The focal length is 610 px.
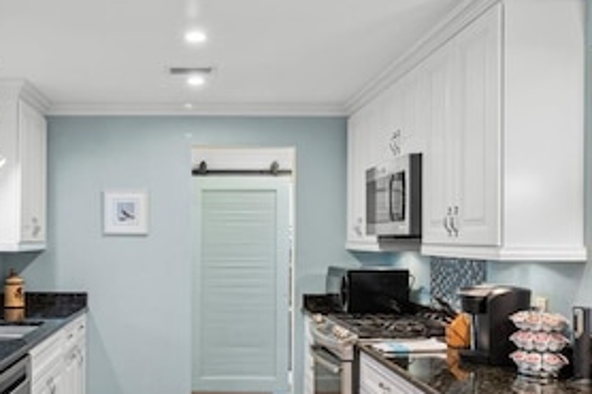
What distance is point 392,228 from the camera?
3.67 meters

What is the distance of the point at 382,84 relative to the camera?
4159 millimetres

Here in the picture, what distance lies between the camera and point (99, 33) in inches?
120

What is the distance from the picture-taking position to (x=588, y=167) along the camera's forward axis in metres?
2.67

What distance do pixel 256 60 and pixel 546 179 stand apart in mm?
1732

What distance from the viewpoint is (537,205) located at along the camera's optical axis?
8.73ft

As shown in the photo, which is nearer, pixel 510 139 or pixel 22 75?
pixel 510 139

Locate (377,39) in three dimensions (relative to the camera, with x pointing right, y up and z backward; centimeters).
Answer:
(38, 80, -342)

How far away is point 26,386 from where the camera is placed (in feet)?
8.89

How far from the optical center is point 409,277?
4668 millimetres

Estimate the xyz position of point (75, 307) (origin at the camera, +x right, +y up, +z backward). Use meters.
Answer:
(-1.68, -0.84, -4.41)

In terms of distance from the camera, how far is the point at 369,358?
3037 millimetres

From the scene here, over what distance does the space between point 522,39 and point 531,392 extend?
136 centimetres

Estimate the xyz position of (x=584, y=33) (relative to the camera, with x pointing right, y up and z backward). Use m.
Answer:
(1.08, 0.62, -2.74)

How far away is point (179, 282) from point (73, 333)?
0.97 meters

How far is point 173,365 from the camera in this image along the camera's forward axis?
183 inches

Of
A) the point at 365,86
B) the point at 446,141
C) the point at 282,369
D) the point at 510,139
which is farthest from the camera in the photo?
the point at 282,369

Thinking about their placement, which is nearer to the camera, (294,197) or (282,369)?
(294,197)

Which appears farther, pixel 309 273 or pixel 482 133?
pixel 309 273

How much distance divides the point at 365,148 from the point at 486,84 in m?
1.74

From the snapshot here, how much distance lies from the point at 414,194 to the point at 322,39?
3.13 ft

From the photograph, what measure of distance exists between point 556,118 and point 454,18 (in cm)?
70

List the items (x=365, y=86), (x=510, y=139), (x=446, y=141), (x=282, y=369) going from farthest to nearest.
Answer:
(x=282, y=369) → (x=365, y=86) → (x=446, y=141) → (x=510, y=139)
